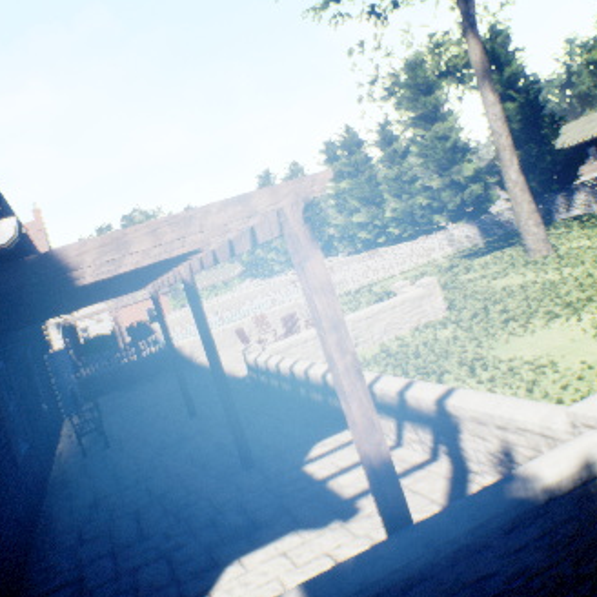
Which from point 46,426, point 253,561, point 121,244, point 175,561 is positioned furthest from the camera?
point 46,426

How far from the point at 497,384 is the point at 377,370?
116 inches

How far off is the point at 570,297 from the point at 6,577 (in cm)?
1176

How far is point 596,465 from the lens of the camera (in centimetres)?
423

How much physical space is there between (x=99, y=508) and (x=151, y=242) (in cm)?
677

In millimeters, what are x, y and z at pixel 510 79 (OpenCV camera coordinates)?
(12939, -13668, 35706)

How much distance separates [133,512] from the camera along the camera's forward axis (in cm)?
839

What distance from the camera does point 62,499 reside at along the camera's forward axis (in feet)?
33.1

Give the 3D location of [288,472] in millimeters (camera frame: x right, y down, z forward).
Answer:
(-177, 2243, 8037)

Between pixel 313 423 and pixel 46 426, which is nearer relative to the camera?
pixel 313 423

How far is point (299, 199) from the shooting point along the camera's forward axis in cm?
371

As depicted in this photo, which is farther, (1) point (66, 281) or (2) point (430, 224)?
(2) point (430, 224)

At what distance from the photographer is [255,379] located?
13734 mm

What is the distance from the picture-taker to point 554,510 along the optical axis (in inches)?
163

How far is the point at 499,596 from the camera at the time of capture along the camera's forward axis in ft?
13.0

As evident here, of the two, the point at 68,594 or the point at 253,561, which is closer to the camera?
the point at 253,561

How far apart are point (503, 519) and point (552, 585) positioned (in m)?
0.56

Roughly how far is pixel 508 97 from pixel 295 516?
1383 inches

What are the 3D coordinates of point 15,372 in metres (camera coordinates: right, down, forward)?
(-5.66, 1.42, 11.40)

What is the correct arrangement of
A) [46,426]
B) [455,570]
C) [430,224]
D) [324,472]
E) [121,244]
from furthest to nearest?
1. [430,224]
2. [46,426]
3. [324,472]
4. [455,570]
5. [121,244]

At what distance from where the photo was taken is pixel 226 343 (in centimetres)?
2372

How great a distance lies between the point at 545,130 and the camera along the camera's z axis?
35.2 meters

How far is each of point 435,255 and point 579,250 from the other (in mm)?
12333
